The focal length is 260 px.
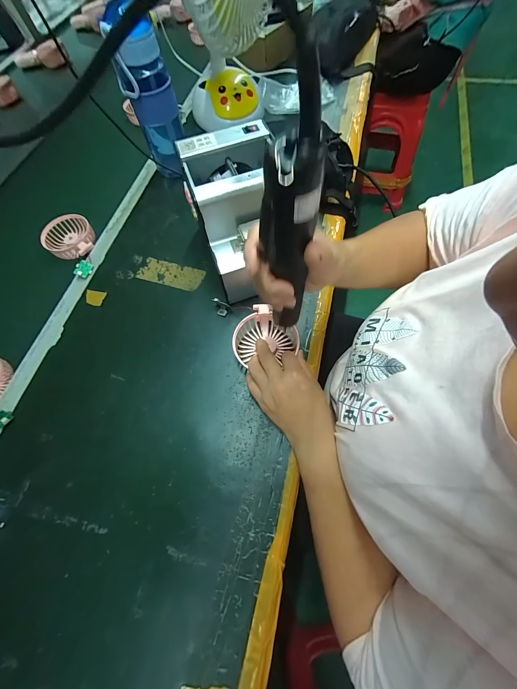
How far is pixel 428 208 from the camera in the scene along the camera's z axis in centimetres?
32.6

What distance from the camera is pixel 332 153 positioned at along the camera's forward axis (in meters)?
0.46

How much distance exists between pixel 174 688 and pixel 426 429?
346mm

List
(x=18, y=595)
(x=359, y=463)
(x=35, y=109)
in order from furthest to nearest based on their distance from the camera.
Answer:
1. (x=35, y=109)
2. (x=18, y=595)
3. (x=359, y=463)

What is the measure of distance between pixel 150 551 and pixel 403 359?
1.130 feet

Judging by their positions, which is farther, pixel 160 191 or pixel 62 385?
pixel 160 191

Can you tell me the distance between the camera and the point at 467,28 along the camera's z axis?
82.7 cm

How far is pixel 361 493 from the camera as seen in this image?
24.2cm

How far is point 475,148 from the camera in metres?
1.54

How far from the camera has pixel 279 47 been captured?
2.058 feet

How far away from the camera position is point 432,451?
20.4 cm

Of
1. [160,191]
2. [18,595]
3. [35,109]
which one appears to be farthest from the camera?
[35,109]

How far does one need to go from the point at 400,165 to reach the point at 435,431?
1445mm

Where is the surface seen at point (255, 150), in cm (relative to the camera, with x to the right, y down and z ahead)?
(-0.4, -26.2, 35.4)

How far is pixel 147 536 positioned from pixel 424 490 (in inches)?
11.60

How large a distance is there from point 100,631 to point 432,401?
0.41 m

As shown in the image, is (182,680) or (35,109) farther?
(35,109)

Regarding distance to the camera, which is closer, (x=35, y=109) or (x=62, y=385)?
(x=62, y=385)

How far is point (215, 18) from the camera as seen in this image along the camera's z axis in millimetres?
392

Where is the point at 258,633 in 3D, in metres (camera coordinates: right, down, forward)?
(0.000, 0.293, 0.267)

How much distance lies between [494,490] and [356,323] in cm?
42.3

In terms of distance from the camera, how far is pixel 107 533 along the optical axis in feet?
1.00

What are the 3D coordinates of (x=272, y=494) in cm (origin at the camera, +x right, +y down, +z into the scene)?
(1.7, 17.9, 31.3)
